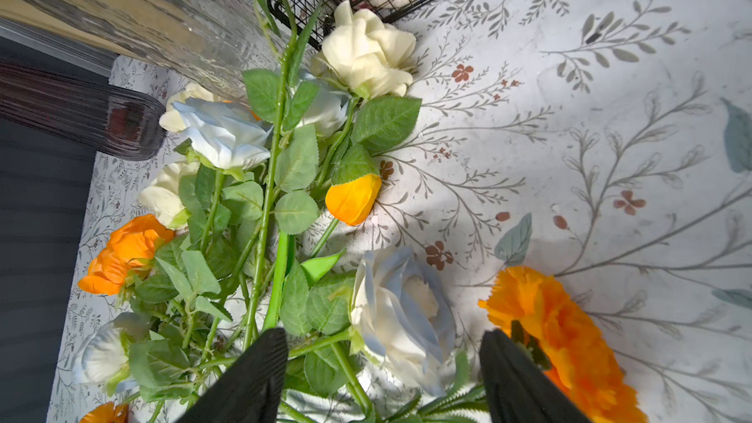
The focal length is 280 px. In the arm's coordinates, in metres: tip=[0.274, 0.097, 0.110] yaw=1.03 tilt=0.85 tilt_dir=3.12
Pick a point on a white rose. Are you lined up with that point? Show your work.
White rose: pixel (399, 306)
Where the gripper would land, going straight down: (465, 303)
Offset right in the picture ~ -0.021 m
Offset up in the picture ~ 0.004 m
Picture right, in the arm's axes = (cos(yaw), sin(yaw)) = (cos(1.03), sin(1.03)) = (0.515, 0.857)
Picture up, in the arm's axes = (-sin(yaw), cos(yaw)) = (-0.857, 0.515)
Move = offset right * picture right + offset up * picture up = -0.021 * (0.515, 0.857) + 0.004 * (-0.857, 0.515) = (-0.014, -0.016) m
Target = tip + move = (0.274, 0.097) + (-0.014, -0.016) = (0.260, 0.081) m
Distance to move = sqrt((-0.014)**2 + (-0.016)**2) = 0.021 m
Lined up (within 0.02 m)? 0.021 >= 0.02, so no
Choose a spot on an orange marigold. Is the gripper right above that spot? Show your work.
Orange marigold: pixel (560, 329)
Where the gripper would land, going straight down: (465, 303)
Offset right in the picture ~ 0.052 m
Offset up in the picture ~ 0.000 m
Picture right, in the arm's axes = (cos(yaw), sin(yaw)) = (cos(1.03), sin(1.03)) = (0.515, 0.857)
Picture up, in the arm's axes = (-sin(yaw), cos(yaw)) = (-0.857, 0.515)
Move = offset right * picture right + offset up * picture up = 0.052 * (0.515, 0.857) + 0.000 * (-0.857, 0.515) = (0.027, 0.045) m
Target = tip + move = (0.274, 0.097) + (0.027, 0.045) = (0.301, 0.142) m
Distance to move = sqrt(0.027**2 + 0.045**2) = 0.052 m
Lined up (within 0.02 m)? 0.052 >= 0.02, so no
